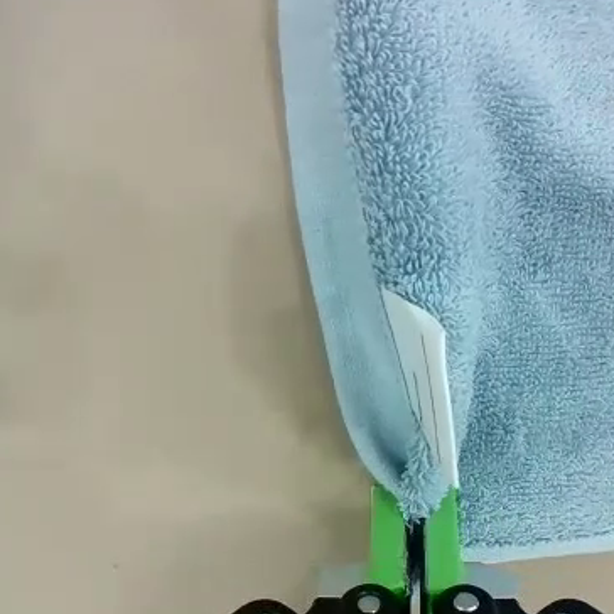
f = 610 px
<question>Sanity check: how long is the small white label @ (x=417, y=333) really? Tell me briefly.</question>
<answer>About 0.040 meters.</answer>
